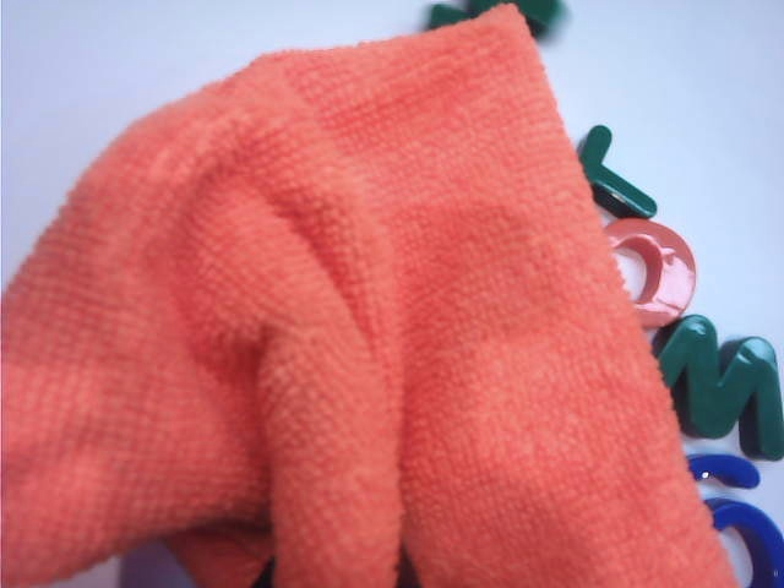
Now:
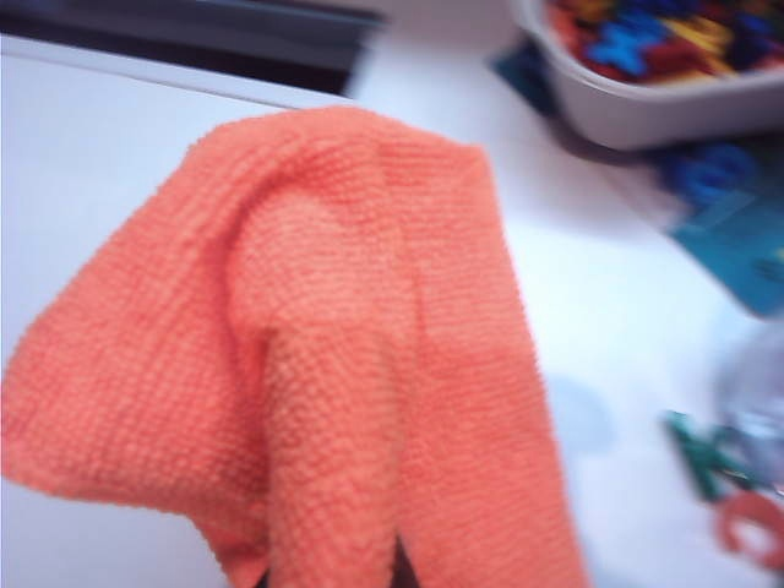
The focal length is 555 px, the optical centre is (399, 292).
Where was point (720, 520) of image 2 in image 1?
out of view
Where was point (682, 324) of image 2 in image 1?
out of view
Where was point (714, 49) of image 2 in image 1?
out of view
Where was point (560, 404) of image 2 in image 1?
out of view
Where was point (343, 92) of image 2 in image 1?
out of view
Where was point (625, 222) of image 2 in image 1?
out of view
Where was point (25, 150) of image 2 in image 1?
out of view
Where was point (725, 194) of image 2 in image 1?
out of view
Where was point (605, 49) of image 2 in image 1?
out of view
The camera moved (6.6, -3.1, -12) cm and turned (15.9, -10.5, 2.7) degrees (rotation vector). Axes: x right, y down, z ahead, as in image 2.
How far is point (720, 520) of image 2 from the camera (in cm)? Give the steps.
Same point in image 1: out of view, so can't triangulate
Depth by eye: about 19.3 cm
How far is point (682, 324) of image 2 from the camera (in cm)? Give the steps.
Same point in image 1: out of view, so can't triangulate
Depth by eye: about 22.7 cm
